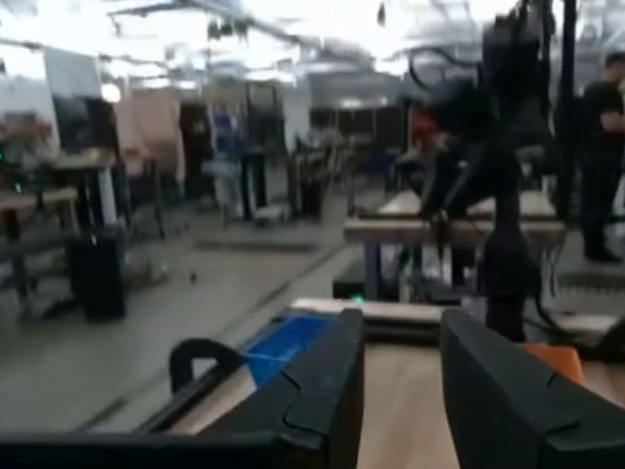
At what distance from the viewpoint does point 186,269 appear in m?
4.619

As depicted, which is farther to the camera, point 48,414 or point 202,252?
point 202,252

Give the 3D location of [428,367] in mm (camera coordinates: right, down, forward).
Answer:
(164, 186, 698)

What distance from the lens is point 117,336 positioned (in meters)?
3.236

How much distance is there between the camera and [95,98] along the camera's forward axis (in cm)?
440.3

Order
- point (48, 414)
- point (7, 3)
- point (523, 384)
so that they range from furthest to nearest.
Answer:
point (7, 3) > point (48, 414) > point (523, 384)

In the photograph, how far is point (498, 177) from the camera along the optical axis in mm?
492

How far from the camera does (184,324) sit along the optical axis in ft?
11.010

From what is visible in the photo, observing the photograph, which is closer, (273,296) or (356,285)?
(356,285)

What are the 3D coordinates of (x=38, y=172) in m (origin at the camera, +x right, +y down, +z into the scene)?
(-2.016, -0.458, 3.978)

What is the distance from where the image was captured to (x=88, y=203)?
4411 millimetres

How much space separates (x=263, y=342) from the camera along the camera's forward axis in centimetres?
71.1

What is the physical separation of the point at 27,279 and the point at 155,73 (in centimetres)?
249.9

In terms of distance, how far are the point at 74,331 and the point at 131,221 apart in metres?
1.988

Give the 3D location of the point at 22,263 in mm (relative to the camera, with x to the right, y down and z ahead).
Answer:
(-2117, 217, 3941)

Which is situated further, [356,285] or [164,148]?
[164,148]

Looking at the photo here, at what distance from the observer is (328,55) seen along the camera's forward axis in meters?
5.502

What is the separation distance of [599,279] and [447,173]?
358.6 cm

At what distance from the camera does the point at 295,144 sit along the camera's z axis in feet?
18.914

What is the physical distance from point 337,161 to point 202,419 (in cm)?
522.2

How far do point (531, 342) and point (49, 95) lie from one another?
455.5 centimetres

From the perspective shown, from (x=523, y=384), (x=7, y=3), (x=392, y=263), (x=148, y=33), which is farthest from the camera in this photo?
(x=148, y=33)

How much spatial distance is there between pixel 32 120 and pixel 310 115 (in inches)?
104.49
